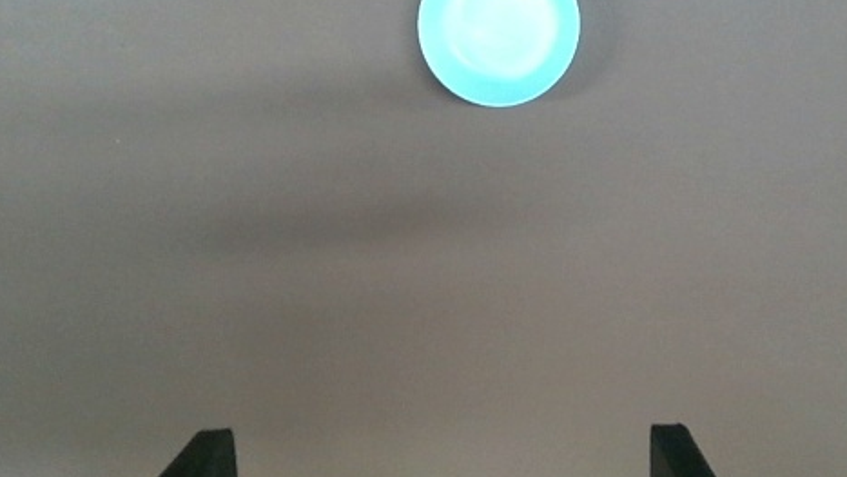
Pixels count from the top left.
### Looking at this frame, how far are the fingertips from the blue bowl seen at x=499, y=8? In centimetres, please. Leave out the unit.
43.6

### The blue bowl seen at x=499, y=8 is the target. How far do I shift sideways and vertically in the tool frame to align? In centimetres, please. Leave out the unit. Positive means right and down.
(2.2, -15.1)

